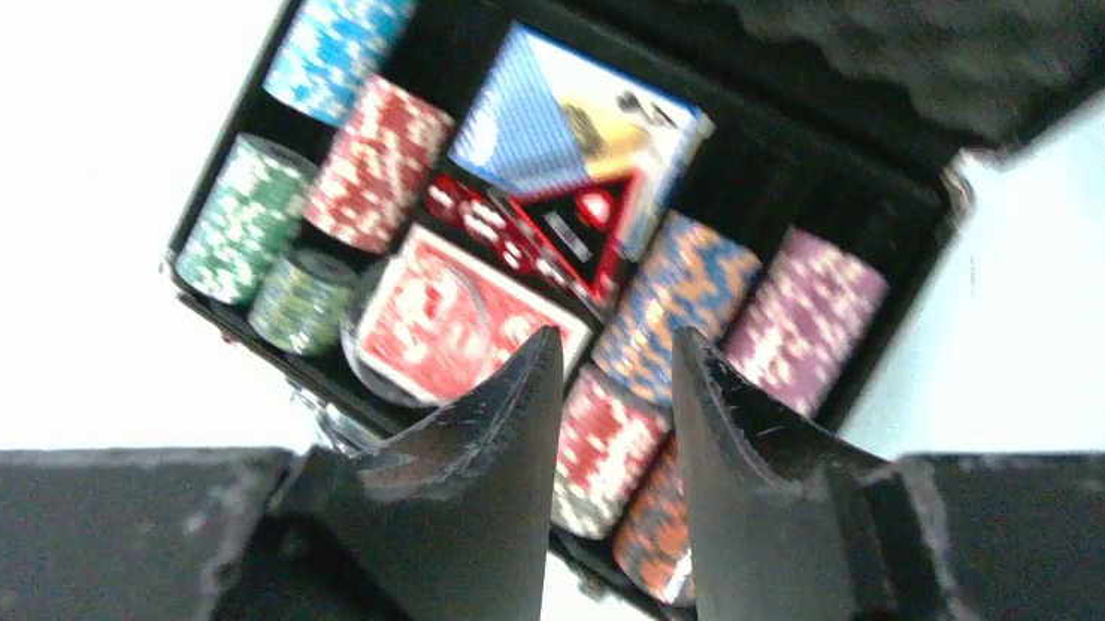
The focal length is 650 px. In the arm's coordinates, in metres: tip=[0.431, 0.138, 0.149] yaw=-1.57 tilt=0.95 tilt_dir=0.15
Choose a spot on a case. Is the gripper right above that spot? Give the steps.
Case: pixel (883, 39)
Going straight down, the gripper lands at: (682, 317)
Offset right in the picture ≈ 0.075 m
Offset up in the picture ≈ 0.096 m
Picture right, in the arm's axes = (cos(yaw), sin(yaw)) = (cos(-1.57), sin(-1.57)) = (0.001, -1.000)
Picture up, in the arm's axes = (-sin(yaw), cos(yaw)) = (1.000, 0.001)
Move = offset right * picture right + offset up * picture up = 0.075 * (0.001, -1.000) + 0.096 * (1.000, 0.001) = (0.096, -0.075) m
New position = tip + move = (0.431, 0.138) + (0.096, -0.075) = (0.527, 0.063) m
Length of the move = sqrt(0.096^2 + (-0.075)^2) = 0.122 m
Lined up (within 0.02 m)? 0.122 >= 0.02, so no
